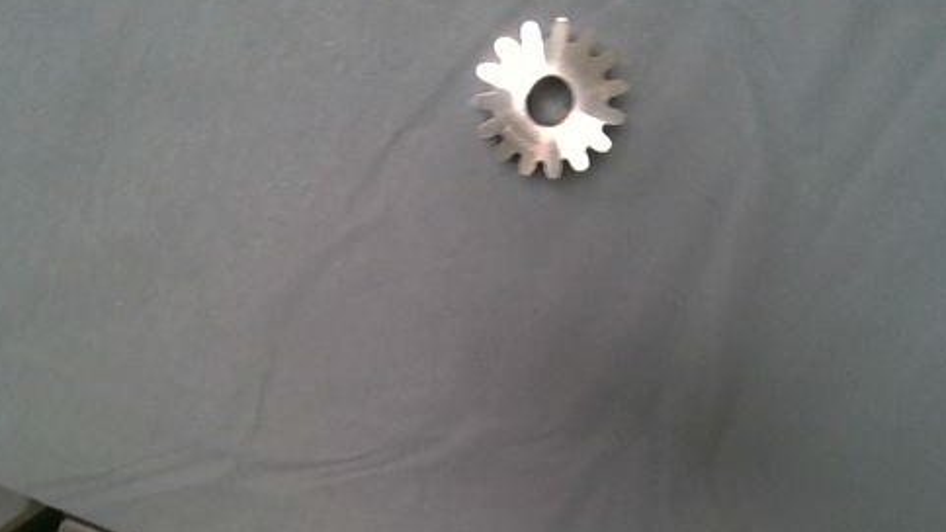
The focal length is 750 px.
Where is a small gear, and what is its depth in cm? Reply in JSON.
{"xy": [561, 65], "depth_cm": 26.5}
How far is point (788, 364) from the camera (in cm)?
32.2
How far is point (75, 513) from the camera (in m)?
0.35
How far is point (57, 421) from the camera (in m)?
0.33
